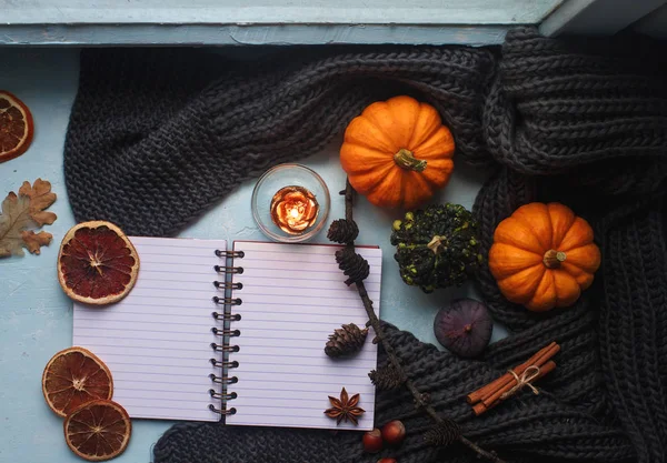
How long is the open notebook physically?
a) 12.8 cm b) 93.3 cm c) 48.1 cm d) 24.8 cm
d) 24.8 cm
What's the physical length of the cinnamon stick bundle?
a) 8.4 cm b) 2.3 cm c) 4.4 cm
a) 8.4 cm
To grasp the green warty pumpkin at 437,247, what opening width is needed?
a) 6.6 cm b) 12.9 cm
a) 6.6 cm
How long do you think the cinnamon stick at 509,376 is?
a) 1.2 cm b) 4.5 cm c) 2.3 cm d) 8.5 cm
d) 8.5 cm
